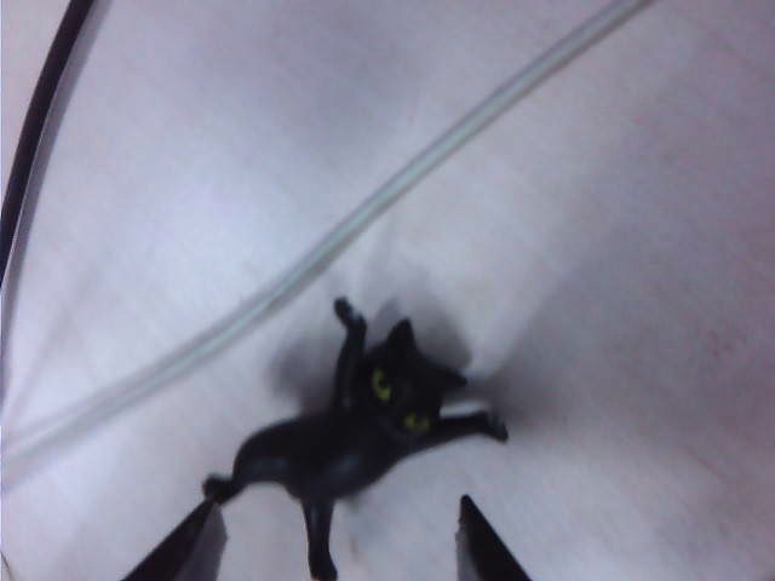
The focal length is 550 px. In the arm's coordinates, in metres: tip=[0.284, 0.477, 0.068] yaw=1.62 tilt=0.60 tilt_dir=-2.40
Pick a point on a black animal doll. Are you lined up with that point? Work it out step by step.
Black animal doll: pixel (380, 418)
Where the gripper would land if lowered straight down: (372, 476)
Offset right in the picture: about 0.002 m
Offset up in the picture: about 0.011 m
Picture right, in the arm's axes = (cos(yaw), sin(yaw)) = (cos(1.62), sin(1.62)) = (-0.049, 0.999)
Picture up, in the arm's axes = (-sin(yaw), cos(yaw)) = (-0.999, -0.049)
Move = offset right * picture right + offset up * picture up = 0.002 * (-0.049, 0.999) + 0.011 * (-0.999, -0.049) = (-0.011, 0.001) m
New position = tip + move = (0.284, 0.477) + (-0.011, 0.001) = (0.273, 0.478) m
Distance to move = sqrt((-0.011)^2 + 0.001^2) = 0.011 m
Lined up (within 0.02 m)? 0.011 < 0.02, so yes
